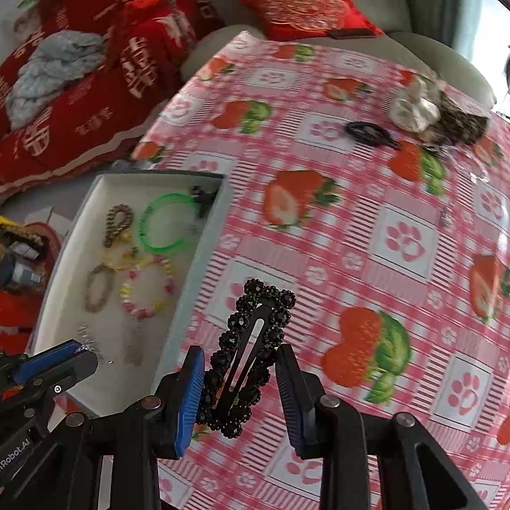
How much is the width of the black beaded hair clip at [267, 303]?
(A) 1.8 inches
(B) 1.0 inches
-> (B) 1.0 inches
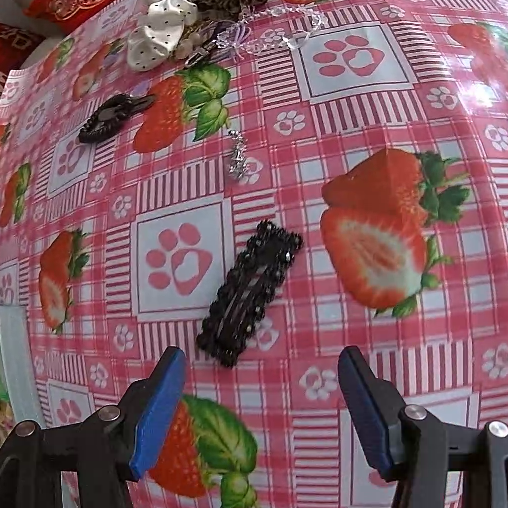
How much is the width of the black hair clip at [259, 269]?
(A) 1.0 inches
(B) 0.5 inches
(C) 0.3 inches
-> (A) 1.0 inches
